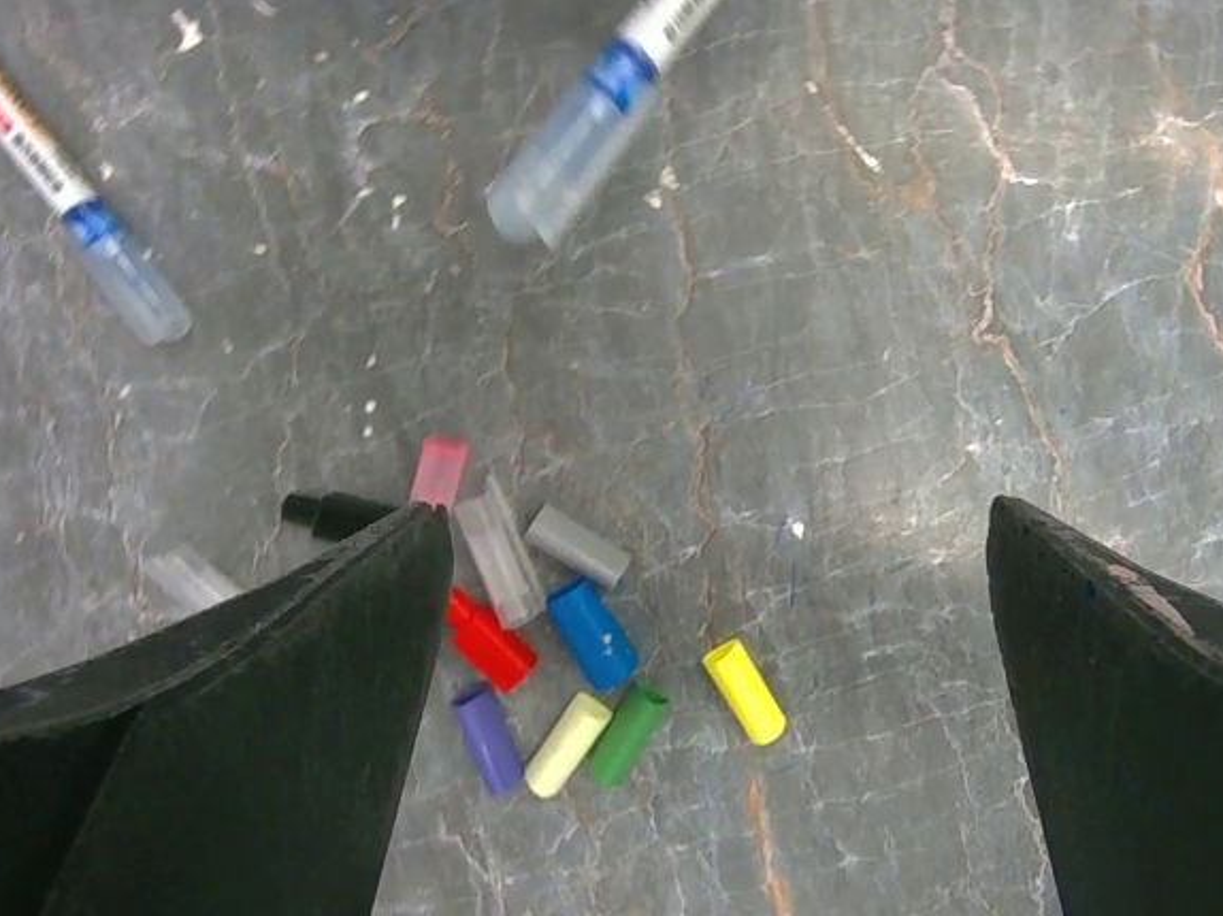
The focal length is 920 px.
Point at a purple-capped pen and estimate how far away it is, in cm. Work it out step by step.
Location: (478, 712)
Endpoints: (470, 689), (509, 788)
Apparent size = sqrt((509 - 470)^2 + (788 - 689)^2) = 106 px
Real size ≈ 3.2 cm
Distance = focal length * real size / apparent size = 920 * 3.2 / 106 = 27.8 cm
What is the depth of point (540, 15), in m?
0.264
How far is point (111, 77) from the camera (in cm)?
26.2
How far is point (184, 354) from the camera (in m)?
0.269
